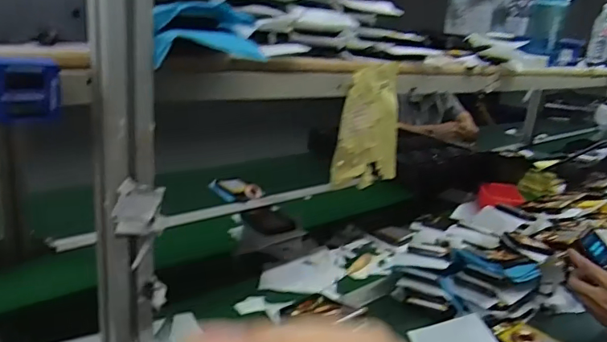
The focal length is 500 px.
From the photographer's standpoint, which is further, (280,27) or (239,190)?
(239,190)

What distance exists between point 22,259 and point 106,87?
0.55 meters

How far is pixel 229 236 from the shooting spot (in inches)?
38.90

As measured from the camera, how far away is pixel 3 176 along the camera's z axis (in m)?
0.83

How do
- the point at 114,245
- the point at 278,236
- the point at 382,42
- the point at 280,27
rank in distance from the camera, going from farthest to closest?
the point at 278,236 → the point at 382,42 → the point at 280,27 → the point at 114,245

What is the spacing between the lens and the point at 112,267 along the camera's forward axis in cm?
50.1

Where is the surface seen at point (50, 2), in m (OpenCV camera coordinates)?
(-0.243, -0.162, 0.501)

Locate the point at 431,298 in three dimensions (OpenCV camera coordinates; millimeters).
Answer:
(207, 207, 786)

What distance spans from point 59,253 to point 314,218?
0.47 m

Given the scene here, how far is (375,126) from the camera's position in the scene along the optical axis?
0.76 m

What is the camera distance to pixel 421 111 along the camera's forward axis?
7.207ft

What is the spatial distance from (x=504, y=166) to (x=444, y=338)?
106.1 centimetres

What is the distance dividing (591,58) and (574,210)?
1.09 meters

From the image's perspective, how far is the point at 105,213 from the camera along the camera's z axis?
0.49 metres

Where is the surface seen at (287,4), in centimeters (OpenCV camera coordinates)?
(-1.9, -21.3, 64.3)

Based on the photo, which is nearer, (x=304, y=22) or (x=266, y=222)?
(x=304, y=22)

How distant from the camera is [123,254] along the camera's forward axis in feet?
1.64

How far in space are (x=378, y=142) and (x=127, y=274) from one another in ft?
1.41

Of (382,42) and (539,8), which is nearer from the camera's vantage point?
(382,42)

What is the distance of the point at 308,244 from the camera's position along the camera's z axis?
0.98 meters

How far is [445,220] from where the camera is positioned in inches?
46.11

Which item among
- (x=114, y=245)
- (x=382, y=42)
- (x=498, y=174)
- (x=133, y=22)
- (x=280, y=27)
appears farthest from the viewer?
(x=498, y=174)

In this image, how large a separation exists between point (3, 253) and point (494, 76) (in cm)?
91.8
